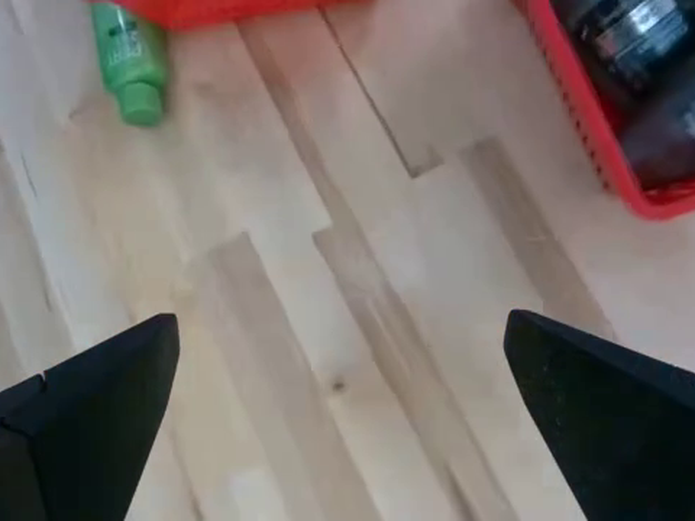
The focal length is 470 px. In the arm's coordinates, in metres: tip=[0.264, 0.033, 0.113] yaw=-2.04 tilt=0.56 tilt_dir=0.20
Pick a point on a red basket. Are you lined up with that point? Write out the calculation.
Red basket: at (663, 203)
Where the gripper would land: (423, 315)
Gap right in the picture ~ 0.082 m
Gap up in the picture ~ 0.039 m
Picture right, in the arm's axes = (cos(yaw), sin(yaw)) = (cos(-2.04), sin(-2.04)) = (-0.452, -0.892)
Picture up, in the arm's axes = (-sin(yaw), cos(yaw)) = (0.892, -0.452)
Move = gap right * picture right + gap up * picture up = 0.082 * (-0.452, -0.892) + 0.039 * (0.892, -0.452) = (-0.002, -0.091) m
Goal = tip + move = (0.264, 0.033) + (-0.002, -0.091) = (0.262, -0.058) m
Length of the move = sqrt((-0.002)**2 + (-0.091)**2) = 0.091 m
Lined up (within 0.02 m)? 0.091 >= 0.02, so no
